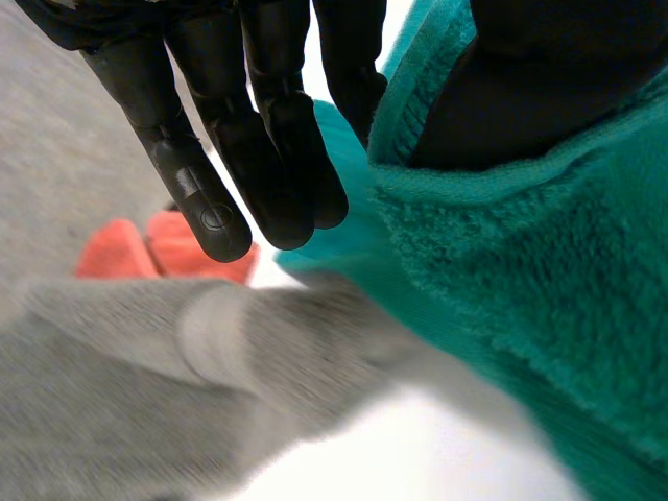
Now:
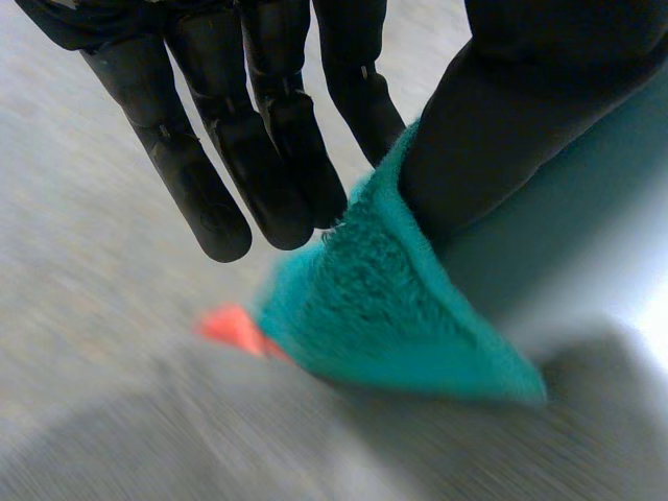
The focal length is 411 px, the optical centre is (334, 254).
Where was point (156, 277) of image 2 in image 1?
[35, 206]
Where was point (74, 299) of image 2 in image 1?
out of view
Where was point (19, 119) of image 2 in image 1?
out of view
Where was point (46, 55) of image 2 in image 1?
out of view
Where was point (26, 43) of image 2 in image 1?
out of view
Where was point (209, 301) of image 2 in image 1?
[102, 222]
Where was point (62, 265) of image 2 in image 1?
out of view
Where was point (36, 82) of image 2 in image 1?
out of view
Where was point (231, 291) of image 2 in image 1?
[123, 209]
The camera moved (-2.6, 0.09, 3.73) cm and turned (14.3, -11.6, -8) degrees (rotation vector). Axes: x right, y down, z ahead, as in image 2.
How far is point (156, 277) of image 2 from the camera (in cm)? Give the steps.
In image 1: (35, 206)
Lens distortion: small
With the camera's turn undone = (35, 206) rotated by (-14.3, 11.6, 8) degrees = (150, 278)
Parallax in x = 150 − 156 = -6 px, too small to triangulate
Estimated depth ≈ 54.4 cm
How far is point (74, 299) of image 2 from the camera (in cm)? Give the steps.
In image 1: out of view, so can't triangulate
Estimated depth ≈ 50.8 cm
